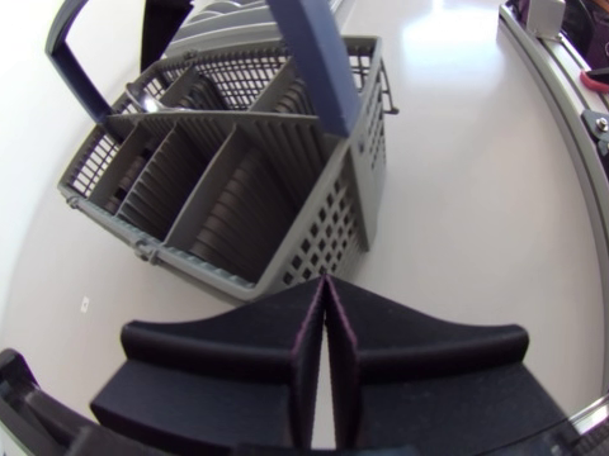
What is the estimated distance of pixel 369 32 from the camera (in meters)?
0.348

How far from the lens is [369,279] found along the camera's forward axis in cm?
19.5

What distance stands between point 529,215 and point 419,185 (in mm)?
97

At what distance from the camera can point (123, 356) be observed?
219mm

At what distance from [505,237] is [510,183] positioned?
0.052m

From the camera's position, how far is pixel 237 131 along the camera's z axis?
14.7 cm

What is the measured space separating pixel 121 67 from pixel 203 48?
399 mm

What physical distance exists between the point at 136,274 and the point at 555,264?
0.373 metres

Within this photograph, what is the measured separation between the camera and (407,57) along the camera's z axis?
0.974 feet

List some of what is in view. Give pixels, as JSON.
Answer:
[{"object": "grey basket", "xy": [300, 241]}]

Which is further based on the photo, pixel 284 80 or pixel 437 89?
pixel 437 89

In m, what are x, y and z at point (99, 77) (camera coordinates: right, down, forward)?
(-0.555, -0.379, 0.541)

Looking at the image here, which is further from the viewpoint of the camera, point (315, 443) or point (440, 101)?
point (440, 101)

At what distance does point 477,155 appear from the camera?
212 mm

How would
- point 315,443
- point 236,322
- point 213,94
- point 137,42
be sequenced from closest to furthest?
point 236,322 → point 315,443 → point 213,94 → point 137,42

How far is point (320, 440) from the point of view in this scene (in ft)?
0.500

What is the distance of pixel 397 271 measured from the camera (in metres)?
0.191

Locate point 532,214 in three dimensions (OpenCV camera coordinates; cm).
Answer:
(17.9, -0.7, 17.5)
